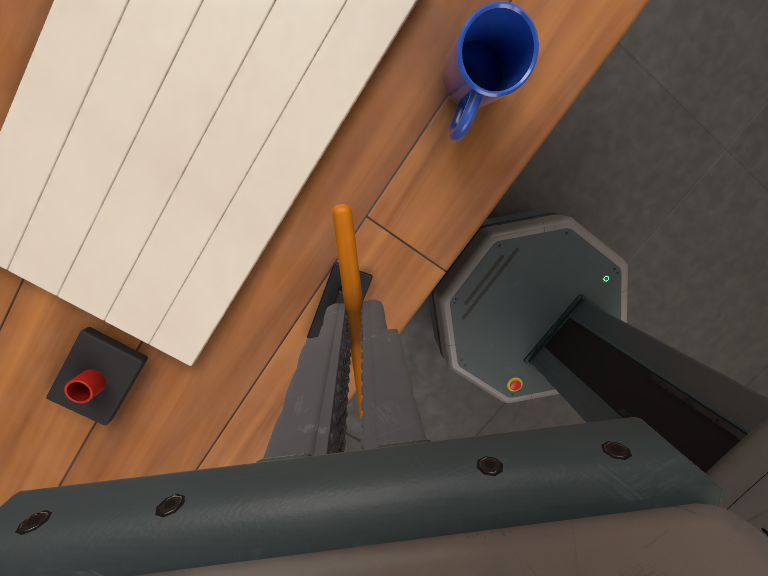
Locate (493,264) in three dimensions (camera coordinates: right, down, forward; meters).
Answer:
(0.301, -0.065, 1.001)

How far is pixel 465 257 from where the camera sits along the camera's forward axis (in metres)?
1.027

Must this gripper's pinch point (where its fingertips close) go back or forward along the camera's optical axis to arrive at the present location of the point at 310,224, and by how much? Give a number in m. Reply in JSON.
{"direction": "forward", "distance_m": 0.178}

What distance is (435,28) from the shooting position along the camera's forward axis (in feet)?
1.117

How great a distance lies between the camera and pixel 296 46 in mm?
328

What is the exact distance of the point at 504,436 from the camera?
0.245 feet

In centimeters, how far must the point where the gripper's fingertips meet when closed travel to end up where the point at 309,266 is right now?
20.6

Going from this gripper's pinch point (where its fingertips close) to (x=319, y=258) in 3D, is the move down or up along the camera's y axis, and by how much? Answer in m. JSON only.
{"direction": "up", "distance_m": 0.051}

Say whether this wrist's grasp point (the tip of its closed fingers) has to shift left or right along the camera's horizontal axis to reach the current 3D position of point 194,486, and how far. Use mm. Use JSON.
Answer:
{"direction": "left", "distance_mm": 21}

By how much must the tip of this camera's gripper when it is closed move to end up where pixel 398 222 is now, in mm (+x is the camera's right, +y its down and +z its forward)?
(31, -89, 183)

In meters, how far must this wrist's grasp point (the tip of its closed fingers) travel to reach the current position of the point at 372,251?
0.199

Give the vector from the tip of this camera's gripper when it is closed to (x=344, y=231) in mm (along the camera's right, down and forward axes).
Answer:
(-4, -48, -24)

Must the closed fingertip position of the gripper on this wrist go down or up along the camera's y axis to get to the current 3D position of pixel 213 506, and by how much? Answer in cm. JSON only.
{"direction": "down", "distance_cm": 2.0}

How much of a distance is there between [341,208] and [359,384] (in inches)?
3.94

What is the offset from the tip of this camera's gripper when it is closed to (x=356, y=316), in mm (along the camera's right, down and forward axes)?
(1, -4, -10)

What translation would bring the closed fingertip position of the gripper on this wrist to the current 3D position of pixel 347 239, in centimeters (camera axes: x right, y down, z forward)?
(-0.3, -4.4, -2.2)

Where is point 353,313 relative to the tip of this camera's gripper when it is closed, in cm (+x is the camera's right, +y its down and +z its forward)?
(-0.1, -0.5, -1.0)

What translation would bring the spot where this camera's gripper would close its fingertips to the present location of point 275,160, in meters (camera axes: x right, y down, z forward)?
(-0.090, -0.143, 0.147)
